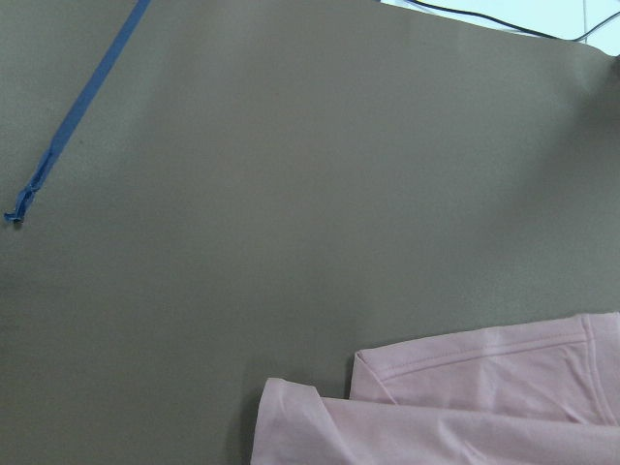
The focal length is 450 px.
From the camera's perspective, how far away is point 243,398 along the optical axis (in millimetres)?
228

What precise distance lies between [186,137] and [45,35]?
0.14 metres

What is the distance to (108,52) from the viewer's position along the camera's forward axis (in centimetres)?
31.8

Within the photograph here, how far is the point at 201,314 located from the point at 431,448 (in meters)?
0.14

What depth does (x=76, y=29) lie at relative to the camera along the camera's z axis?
325mm

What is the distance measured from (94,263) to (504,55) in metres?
0.32

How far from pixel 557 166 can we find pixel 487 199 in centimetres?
6.0

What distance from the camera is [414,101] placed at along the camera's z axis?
319mm

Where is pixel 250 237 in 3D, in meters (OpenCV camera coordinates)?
(-0.035, 0.002, 0.266)

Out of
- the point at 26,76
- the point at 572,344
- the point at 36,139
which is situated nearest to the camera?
the point at 572,344

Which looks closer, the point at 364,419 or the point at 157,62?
the point at 364,419

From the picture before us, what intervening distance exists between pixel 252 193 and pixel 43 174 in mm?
127

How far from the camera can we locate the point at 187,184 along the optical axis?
0.911ft

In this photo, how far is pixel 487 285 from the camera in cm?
26.4

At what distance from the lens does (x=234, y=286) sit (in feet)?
0.83

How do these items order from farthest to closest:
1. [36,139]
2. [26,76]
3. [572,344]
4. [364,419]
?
1. [26,76]
2. [36,139]
3. [572,344]
4. [364,419]

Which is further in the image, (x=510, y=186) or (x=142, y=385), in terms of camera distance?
(x=510, y=186)

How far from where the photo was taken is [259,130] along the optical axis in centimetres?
29.9

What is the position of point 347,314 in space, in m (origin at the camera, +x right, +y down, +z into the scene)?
(0.021, 0.044, 0.251)

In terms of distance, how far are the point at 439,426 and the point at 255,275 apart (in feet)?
0.41

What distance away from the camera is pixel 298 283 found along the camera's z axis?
0.26m

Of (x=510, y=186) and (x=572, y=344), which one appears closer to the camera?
(x=572, y=344)

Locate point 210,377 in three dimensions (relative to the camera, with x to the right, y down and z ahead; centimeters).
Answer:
(-5.1, 7.3, 23.1)
